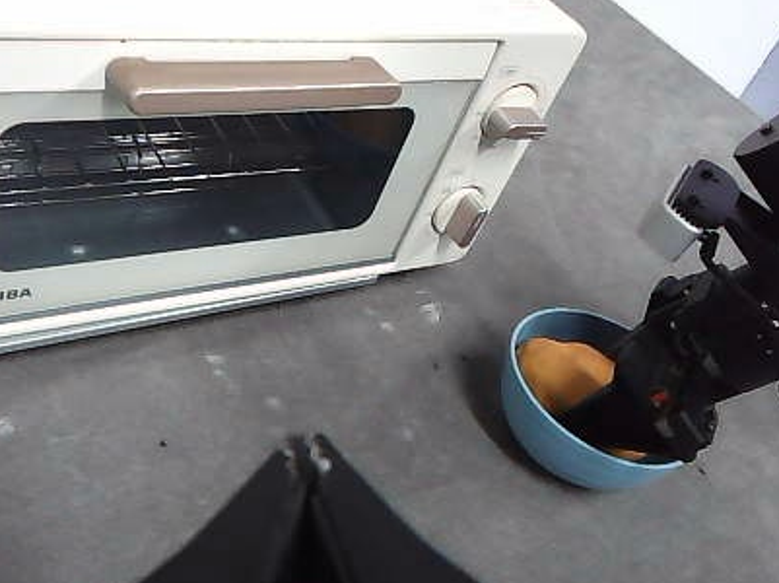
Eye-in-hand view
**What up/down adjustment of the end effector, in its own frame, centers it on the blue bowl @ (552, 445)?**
down by 186 millimeters

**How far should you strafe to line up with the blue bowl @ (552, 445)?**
right by 138 millimeters

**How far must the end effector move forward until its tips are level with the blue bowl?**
328 millimeters

